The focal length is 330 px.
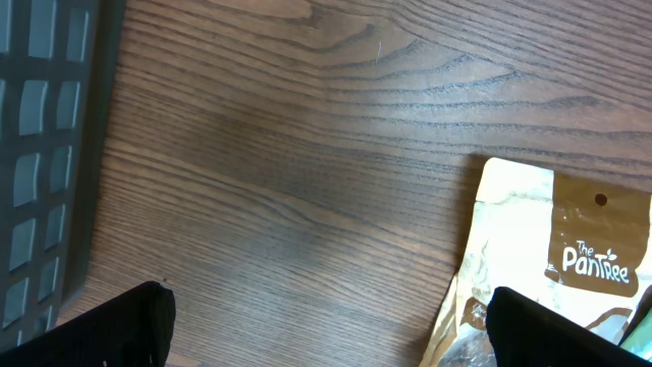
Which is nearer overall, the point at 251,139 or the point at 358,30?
the point at 358,30

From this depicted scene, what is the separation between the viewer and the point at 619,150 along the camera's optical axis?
0.703 ft

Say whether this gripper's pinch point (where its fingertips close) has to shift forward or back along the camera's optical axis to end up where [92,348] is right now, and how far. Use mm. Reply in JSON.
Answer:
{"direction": "back", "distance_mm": 29}

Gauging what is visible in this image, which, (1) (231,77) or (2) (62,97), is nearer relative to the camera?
(2) (62,97)

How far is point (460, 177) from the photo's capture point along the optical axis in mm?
225

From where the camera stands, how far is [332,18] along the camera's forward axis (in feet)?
0.68

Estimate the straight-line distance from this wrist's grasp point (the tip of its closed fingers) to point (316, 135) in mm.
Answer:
146

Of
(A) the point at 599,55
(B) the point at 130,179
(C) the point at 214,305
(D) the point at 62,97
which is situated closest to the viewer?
(D) the point at 62,97

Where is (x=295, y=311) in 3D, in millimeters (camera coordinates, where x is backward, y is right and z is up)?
(-257, -25, -99)

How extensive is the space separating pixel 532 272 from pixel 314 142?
15.7cm

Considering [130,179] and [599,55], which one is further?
[130,179]

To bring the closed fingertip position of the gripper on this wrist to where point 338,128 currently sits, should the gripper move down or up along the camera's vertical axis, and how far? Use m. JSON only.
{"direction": "up", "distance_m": 0.071}

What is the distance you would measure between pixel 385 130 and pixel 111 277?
24.1 centimetres

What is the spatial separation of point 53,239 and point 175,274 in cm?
8.5

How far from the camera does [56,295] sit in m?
0.22

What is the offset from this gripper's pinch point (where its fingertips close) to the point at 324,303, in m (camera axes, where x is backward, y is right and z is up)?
(-0.159, -0.001, -0.058)

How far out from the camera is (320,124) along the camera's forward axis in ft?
0.73

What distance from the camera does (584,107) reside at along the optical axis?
0.21 meters

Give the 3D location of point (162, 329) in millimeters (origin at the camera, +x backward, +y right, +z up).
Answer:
(-94, -47, -42)

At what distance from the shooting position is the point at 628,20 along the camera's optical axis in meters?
0.20

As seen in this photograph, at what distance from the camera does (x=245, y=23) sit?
21.1 cm

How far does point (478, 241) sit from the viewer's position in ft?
0.67

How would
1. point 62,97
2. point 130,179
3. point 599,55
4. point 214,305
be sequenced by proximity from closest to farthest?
1. point 62,97
2. point 599,55
3. point 130,179
4. point 214,305

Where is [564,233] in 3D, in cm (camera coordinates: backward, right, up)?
(-19.4, 14.1, -2.9)

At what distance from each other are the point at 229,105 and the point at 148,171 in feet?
0.26

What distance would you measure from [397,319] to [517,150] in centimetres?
15.0

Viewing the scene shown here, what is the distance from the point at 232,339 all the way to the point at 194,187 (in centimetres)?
12.9
